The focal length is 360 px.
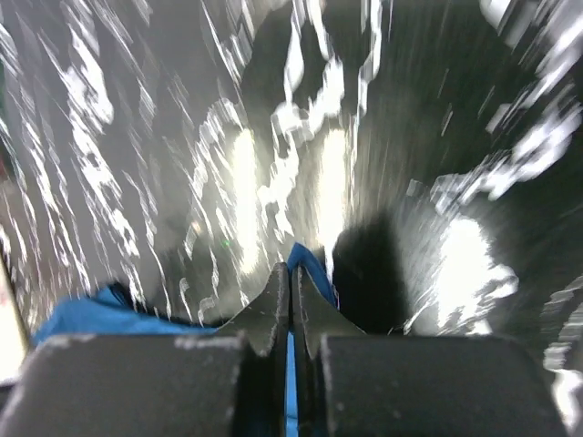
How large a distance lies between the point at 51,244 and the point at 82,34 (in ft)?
0.900

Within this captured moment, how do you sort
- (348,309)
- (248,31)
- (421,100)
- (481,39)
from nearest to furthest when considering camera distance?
(481,39), (421,100), (248,31), (348,309)

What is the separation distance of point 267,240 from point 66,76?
0.796ft

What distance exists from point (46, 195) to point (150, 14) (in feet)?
0.900

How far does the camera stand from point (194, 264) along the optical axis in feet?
1.034

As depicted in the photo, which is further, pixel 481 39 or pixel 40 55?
pixel 40 55

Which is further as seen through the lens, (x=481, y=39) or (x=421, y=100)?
(x=421, y=100)

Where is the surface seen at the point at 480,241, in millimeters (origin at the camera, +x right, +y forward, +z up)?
(98, 188, -10)

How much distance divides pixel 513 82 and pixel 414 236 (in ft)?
0.295

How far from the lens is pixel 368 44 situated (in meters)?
0.184

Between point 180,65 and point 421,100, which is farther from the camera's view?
point 180,65

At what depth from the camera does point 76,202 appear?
0.381 m

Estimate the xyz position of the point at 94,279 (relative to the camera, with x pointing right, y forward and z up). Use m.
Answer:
(-0.238, 0.419, -0.067)

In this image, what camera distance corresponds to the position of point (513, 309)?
19.2 centimetres

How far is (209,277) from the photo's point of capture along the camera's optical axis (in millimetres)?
311

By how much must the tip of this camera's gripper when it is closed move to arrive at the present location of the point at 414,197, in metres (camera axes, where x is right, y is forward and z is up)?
(0.068, 0.049, 0.033)

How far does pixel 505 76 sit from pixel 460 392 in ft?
0.564

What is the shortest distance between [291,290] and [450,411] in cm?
8.5

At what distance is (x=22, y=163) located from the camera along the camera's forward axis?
16.29 inches

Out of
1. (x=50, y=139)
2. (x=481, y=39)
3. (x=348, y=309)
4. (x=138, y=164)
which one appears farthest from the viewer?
(x=50, y=139)

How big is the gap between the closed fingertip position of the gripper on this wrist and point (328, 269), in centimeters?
9.8

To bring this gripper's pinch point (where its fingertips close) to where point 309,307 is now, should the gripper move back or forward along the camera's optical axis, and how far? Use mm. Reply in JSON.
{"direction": "back", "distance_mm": 54}

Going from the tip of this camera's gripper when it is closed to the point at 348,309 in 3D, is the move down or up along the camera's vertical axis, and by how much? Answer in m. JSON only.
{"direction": "down", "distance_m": 0.041}

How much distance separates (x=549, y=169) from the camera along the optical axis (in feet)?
0.533

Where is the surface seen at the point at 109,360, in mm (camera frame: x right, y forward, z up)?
(-17, 33, -13)

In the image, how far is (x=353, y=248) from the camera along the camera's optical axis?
0.229 meters

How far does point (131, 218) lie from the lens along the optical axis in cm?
34.0
